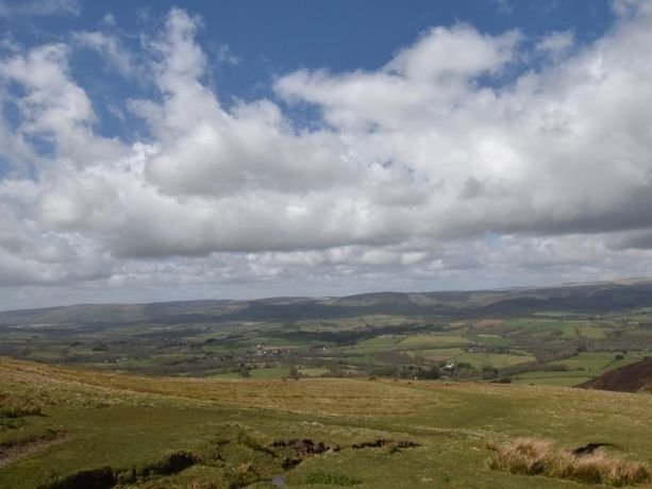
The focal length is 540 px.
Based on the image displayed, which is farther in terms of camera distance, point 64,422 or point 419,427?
point 419,427

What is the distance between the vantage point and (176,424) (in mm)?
30790

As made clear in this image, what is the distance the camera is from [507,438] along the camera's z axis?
3545 cm

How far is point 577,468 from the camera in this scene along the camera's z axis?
69.7 feet

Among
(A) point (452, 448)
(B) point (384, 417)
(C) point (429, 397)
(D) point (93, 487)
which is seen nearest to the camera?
(D) point (93, 487)

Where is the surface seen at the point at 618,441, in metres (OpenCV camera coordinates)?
(19.36, 13.08, 34.82)

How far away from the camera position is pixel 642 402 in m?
57.3

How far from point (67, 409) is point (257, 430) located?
38.3 feet

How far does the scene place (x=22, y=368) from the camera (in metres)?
53.1

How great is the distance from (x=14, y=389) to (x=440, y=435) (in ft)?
91.8

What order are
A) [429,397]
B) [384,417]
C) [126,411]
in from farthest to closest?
[429,397] > [384,417] > [126,411]

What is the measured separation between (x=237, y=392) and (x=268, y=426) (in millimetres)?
27179

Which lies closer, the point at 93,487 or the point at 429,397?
the point at 93,487

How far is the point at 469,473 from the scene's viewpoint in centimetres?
2168

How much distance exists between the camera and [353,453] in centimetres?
2535

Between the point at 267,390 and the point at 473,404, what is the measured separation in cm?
2216

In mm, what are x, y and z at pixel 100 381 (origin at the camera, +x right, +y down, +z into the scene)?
(-21845, 13330, 54263)

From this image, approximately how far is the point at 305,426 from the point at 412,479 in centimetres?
1261

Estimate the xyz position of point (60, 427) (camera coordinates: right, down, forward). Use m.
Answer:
(-12.42, 8.62, 26.27)

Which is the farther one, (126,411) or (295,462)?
(126,411)

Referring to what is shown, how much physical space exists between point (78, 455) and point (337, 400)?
1384 inches

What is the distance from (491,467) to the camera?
23024 millimetres

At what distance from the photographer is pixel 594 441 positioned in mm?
34705
